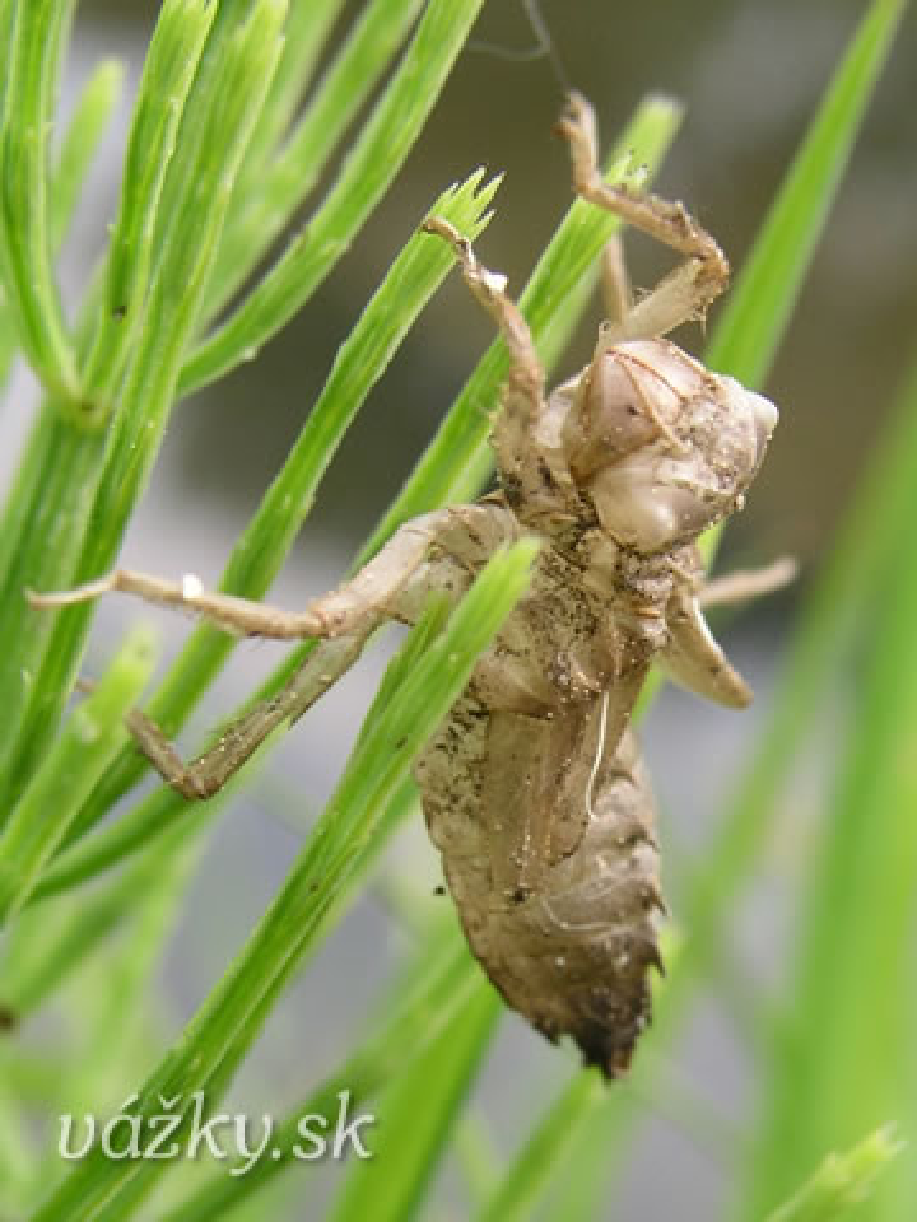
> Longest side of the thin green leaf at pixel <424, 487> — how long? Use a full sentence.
Along its longest axis, the thin green leaf at pixel <424, 487> measures 2.5 cm.
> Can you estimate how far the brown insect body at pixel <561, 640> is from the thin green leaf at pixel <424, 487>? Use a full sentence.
As the crow flies, the thin green leaf at pixel <424, 487> to the brown insect body at pixel <561, 640> is 0.8 cm.
